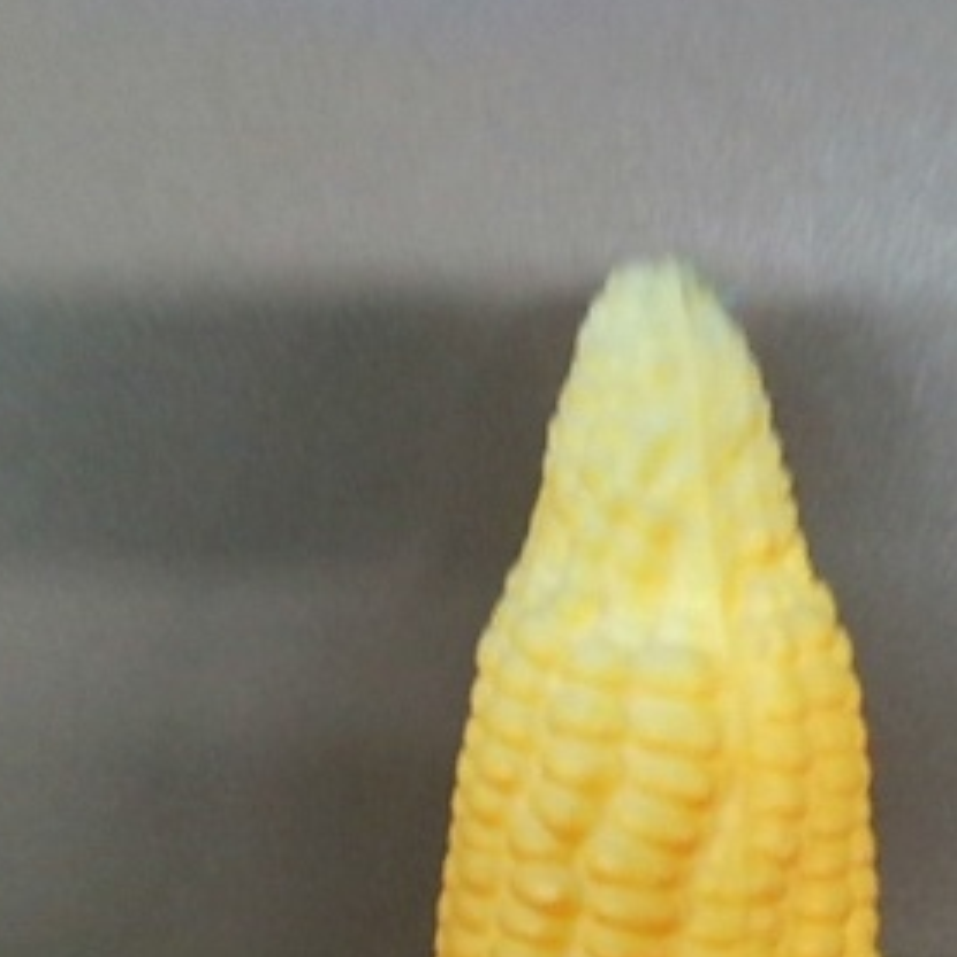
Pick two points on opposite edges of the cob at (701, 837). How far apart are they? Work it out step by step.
Physical size ~ 4.0 cm
Endpoints: (450, 837), (875, 837)
Size in pixels = 875 - 450 = 425 px
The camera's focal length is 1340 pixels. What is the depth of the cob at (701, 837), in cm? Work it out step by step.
Depth = focal length * physical size / size in pixels = 1340 * 4.0 / 425 = 12.6 cm
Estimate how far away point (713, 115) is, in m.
0.141
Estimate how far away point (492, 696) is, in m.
0.124
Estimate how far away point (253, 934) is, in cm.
15.9
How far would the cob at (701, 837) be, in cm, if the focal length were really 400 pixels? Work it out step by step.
Depth = focal length * physical size / size in pixels = 400 * 4.0 / 425 = 3.8 cm
